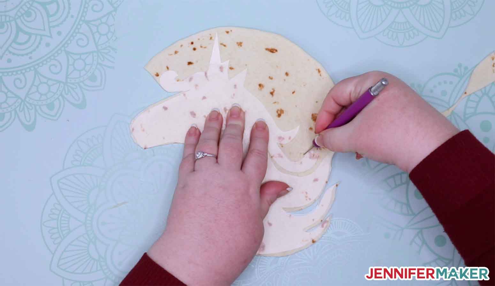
I need the width of the flour tortilla at (257, 104). (Unit: centimetres)
Answer:
About 26 centimeters
Edge to edge, how wide is the purple craft knife, in centimetres?
Answer:
About 1 centimeter
How far away from the viewer does the flour tortilla at (257, 104) sit, in centimetres?
Answer:
About 57 centimeters
